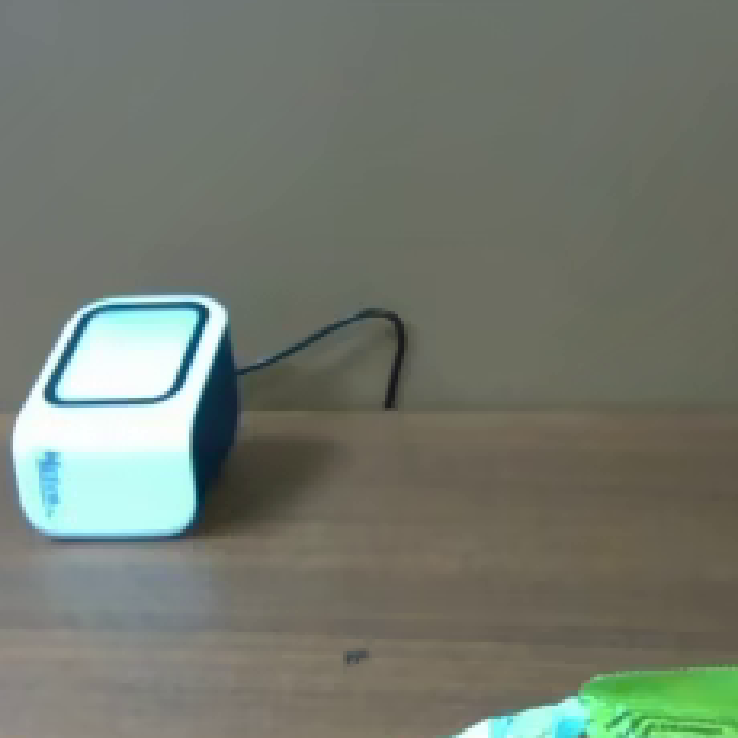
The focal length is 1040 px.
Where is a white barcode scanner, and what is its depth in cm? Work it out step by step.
Location: (129, 418)
Opposite edges: (20, 417), (235, 417)
Size in the image = 235 - 20 = 215 px
True size ~ 10.2 cm
Depth = focal length * true size / size in the image = 1040 * 10.2 / 215 = 49.3 cm
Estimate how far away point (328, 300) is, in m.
0.63
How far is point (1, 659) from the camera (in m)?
0.43
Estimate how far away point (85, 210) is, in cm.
61.3
